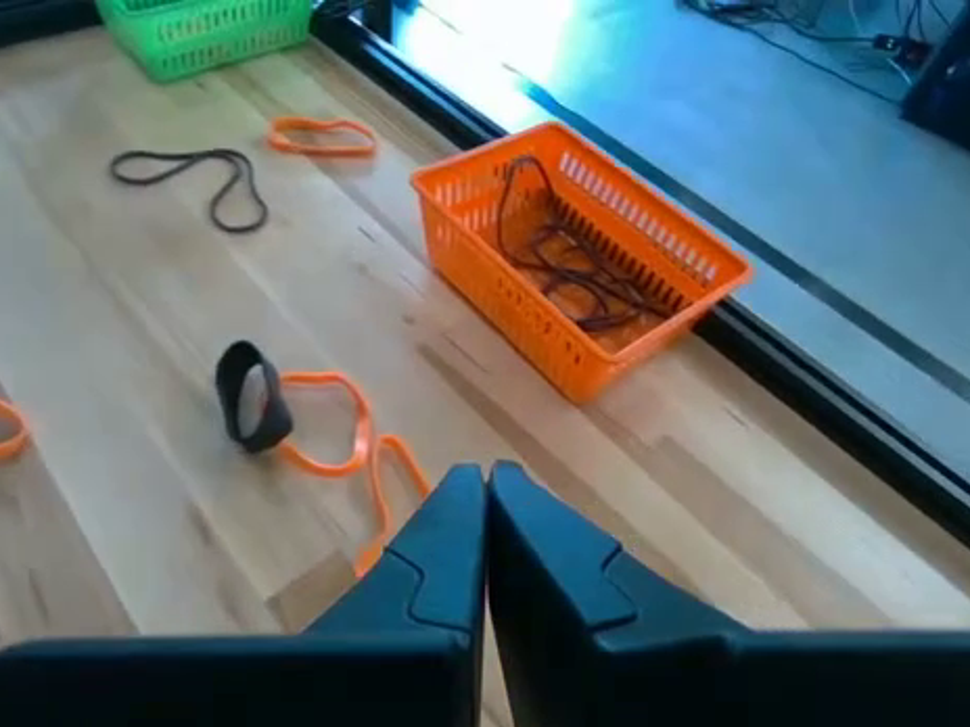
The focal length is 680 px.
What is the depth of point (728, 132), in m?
2.122
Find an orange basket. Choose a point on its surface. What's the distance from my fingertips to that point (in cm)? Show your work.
Where the fingertips would meet: at (493, 490), depth ≈ 10.9 cm
Orange basket: at (582, 251), depth ≈ 41.4 cm
Ahead = object depth − fingertip depth = 41.4 − 10.9 = 30.5 cm
Right of the fingertips ≈ 8.3 cm
Down from the fingertips ≈ -9.3 cm
Straight-line distance = √(ahead² + right² + down²) = √(30.5² + 8.3² + (-9.3)²) = 32.9 cm
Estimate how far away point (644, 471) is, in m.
0.329
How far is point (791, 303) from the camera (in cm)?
168.0
